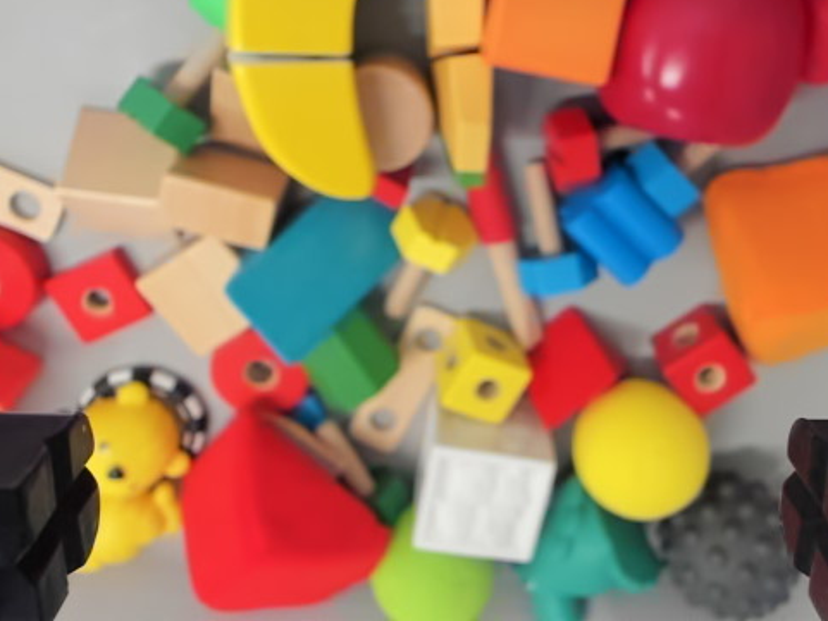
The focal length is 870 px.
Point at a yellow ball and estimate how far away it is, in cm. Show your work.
Pixel: (641, 441)
Endpoints: (592, 404), (689, 501)
Size in the image = √((689 − 592)² + (501 − 404)²) = 137 px
Physical size ≈ 6.2 cm
Distance = focal length × physical size ÷ size in the image = 870 × 6.2 ÷ 137 = 39.4 cm
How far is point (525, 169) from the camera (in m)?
0.383
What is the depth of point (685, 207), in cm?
39.9
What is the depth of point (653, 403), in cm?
38.5
